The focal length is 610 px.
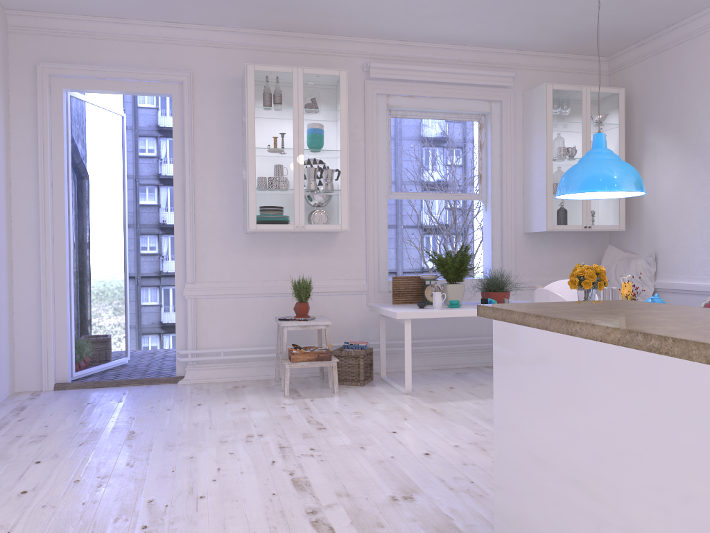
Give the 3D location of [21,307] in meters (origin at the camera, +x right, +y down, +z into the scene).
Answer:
(-2.60, 0.32, 4.79)

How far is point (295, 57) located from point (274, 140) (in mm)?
918

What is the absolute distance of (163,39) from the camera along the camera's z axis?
5.01 metres

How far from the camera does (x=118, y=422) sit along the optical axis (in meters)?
3.87

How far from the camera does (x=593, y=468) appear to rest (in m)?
1.67

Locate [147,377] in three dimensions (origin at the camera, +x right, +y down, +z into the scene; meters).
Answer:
(-1.80, 0.96, 5.34)

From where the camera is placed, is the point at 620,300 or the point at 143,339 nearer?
the point at 620,300

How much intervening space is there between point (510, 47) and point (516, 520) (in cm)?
466

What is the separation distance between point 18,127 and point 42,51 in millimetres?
622

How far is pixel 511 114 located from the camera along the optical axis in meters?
5.79

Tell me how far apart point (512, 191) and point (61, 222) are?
3938 millimetres

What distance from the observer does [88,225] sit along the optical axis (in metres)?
5.35

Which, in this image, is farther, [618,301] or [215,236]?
[215,236]

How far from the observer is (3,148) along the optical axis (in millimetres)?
4585

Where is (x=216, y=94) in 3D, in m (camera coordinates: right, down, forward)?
(-1.15, -1.43, 5.13)

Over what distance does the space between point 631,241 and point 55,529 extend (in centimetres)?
522

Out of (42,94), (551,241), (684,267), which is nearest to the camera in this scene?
(42,94)

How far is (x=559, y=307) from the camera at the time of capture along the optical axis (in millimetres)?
2201

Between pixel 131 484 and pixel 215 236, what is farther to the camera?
pixel 215 236

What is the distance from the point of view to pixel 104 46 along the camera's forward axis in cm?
491

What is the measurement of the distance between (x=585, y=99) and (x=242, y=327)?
3658mm

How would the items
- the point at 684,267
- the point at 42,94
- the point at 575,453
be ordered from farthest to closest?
the point at 684,267, the point at 42,94, the point at 575,453

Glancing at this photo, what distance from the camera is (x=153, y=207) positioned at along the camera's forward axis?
8.20m
